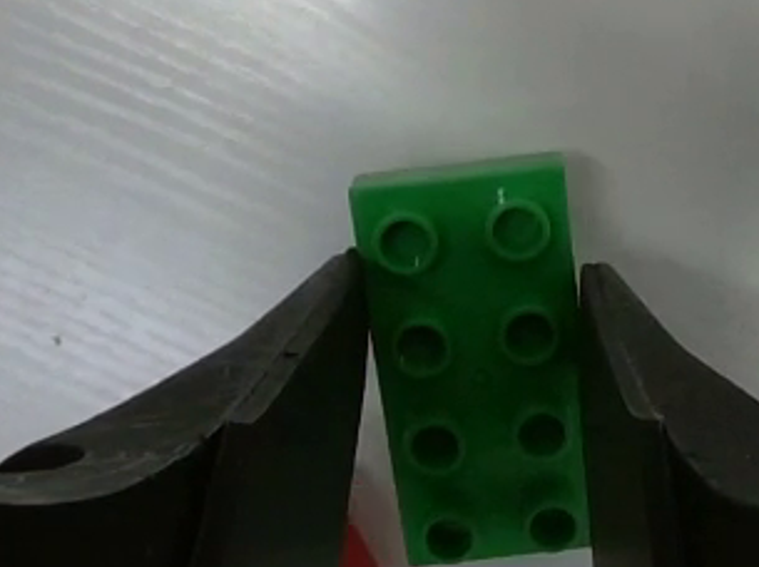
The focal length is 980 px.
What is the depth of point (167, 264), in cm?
16.3
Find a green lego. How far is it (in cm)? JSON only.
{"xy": [464, 247], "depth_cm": 14.4}
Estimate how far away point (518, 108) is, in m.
0.161
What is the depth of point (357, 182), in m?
0.148
